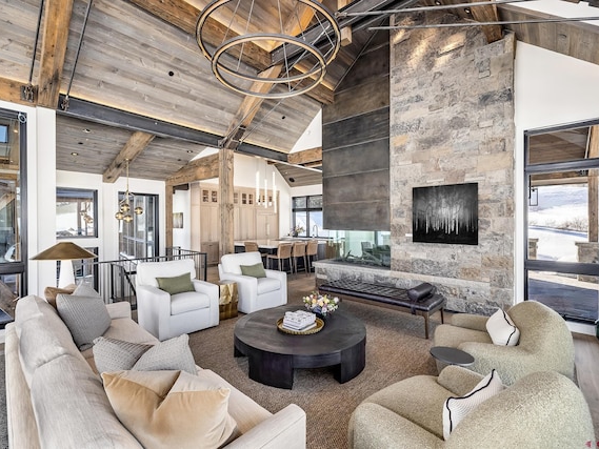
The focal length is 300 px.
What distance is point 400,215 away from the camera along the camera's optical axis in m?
5.37

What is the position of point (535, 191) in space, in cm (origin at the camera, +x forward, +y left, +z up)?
(440, -331, 46)

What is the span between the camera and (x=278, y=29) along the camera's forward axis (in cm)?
466

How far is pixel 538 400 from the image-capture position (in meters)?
1.15

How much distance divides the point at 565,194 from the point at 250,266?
184 inches

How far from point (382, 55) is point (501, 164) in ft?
9.74

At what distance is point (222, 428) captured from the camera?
115cm

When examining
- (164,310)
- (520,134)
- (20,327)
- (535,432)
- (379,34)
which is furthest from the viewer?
(379,34)

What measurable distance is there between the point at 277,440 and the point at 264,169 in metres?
10.00

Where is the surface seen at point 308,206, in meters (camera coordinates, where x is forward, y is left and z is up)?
(11.41, -0.33, 0.68)

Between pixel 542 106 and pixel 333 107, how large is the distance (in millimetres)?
3468

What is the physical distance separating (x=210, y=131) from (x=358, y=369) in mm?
5200

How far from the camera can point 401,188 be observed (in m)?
5.33

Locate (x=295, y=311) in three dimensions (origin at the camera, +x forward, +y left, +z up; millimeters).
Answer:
(3466, 56, -998)

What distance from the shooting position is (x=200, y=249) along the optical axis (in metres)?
9.34

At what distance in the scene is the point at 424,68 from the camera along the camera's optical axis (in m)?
5.07

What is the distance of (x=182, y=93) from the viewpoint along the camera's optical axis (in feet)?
17.1

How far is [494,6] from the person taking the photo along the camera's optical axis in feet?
11.9

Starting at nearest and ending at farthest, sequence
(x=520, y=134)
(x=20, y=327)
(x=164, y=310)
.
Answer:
1. (x=20, y=327)
2. (x=164, y=310)
3. (x=520, y=134)

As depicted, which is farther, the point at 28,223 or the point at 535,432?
the point at 28,223

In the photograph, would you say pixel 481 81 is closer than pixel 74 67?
No

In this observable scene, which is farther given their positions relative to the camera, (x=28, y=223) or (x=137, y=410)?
(x=28, y=223)

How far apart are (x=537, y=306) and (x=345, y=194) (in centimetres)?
395
